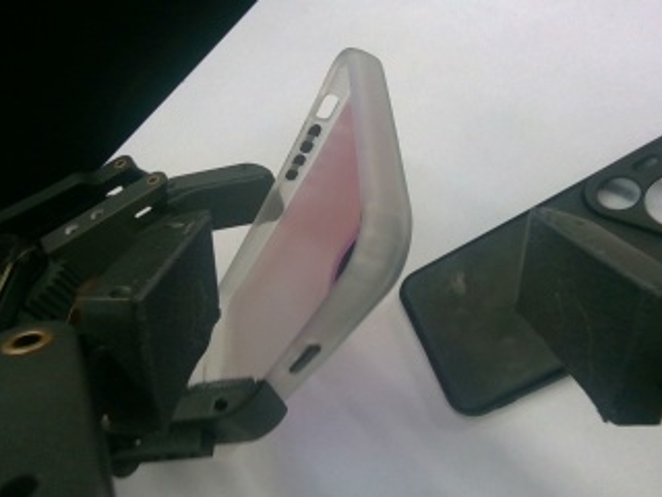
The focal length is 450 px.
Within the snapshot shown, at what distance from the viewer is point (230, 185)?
16.5 centimetres

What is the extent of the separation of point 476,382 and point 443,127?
0.530 ft

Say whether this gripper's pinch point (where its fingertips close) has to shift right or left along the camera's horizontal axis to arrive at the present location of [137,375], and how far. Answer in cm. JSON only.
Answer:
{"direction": "left", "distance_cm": 4.2}

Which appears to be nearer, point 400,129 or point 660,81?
point 660,81

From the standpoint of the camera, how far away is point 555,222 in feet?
0.286

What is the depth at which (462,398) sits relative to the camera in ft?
0.654

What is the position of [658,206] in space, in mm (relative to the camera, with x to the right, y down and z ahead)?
(152, -20, 206)

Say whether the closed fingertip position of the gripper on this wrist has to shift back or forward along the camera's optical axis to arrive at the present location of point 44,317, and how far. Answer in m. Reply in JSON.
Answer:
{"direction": "forward", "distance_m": 0.041}

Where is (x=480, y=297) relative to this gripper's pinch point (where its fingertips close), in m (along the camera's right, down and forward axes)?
(0.062, 0.017, 0.103)

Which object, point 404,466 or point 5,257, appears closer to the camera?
point 5,257

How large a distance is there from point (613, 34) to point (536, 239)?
9.63 inches

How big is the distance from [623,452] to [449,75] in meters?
0.238

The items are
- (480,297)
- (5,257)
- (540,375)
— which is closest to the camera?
(5,257)

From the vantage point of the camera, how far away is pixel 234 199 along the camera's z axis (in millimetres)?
169

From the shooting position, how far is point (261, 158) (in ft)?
1.152

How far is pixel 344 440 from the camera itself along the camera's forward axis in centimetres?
22.3

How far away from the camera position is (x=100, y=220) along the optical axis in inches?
6.18

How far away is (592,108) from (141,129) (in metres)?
0.402

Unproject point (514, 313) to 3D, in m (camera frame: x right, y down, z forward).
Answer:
(0.084, 0.030, 0.205)

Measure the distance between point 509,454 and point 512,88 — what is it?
209 millimetres

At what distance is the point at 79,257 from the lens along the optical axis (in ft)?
0.517

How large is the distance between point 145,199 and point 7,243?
5.0 centimetres

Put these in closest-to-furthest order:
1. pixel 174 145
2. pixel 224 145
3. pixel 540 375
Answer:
pixel 540 375, pixel 224 145, pixel 174 145

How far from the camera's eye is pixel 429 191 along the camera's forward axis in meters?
0.268

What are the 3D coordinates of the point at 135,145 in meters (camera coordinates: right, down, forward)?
(-0.195, -0.102, 0.450)

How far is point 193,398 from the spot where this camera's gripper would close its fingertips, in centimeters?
5.6

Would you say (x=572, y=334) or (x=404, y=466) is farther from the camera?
(x=404, y=466)
